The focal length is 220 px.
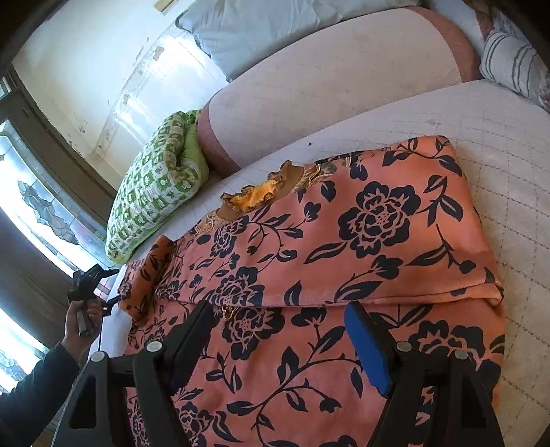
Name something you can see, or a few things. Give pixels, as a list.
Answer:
- green-and-white checked pillow [158,186]
- grey quilted bed [501,137]

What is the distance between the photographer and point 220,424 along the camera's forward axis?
104 mm

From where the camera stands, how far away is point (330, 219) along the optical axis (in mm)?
191

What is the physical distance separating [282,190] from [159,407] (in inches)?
11.02

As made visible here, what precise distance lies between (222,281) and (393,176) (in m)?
0.205

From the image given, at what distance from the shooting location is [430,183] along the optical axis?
0.141 meters

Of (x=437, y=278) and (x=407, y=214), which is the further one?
(x=407, y=214)

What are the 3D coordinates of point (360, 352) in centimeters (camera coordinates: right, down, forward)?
(3.8, 5.5, 7.6)

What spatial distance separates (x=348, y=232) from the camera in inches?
6.70

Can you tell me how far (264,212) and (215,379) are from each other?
19.4 cm

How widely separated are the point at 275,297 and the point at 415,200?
13.7 centimetres

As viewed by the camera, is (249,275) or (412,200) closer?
(412,200)

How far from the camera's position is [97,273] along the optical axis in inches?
14.59

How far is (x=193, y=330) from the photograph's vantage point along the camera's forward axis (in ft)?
0.260

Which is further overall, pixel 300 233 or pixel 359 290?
pixel 300 233

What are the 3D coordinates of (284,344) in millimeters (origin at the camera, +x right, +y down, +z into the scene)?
(7, 85, 136)

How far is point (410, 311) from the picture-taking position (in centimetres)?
10.0

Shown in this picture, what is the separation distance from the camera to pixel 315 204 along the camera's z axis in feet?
0.704
